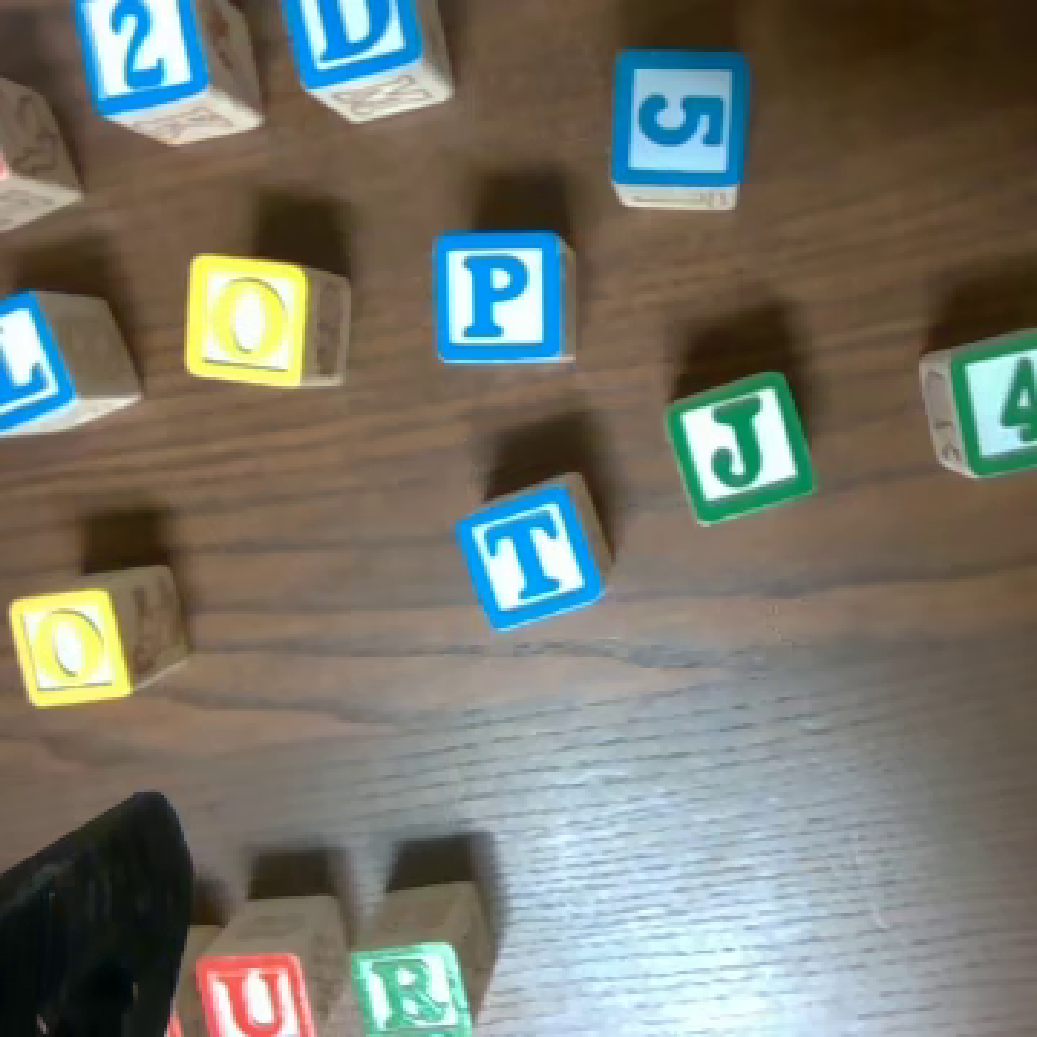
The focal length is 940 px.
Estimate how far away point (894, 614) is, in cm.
25.4
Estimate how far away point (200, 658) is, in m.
0.275
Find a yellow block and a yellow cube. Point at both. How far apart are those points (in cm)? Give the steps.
Yellow block: pixel (61, 620), depth ≈ 24.5 cm
Yellow cube: pixel (266, 306), depth ≈ 22.8 cm
Offset in the image plane ≈ 9.9 cm
Depth offset = 24.5 - 22.8 = 1.7 cm
Total distance = √(offset in the image plane² + depth offset²) = √(9.9² + 1.7²) = 10.0 cm
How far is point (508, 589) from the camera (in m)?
0.232
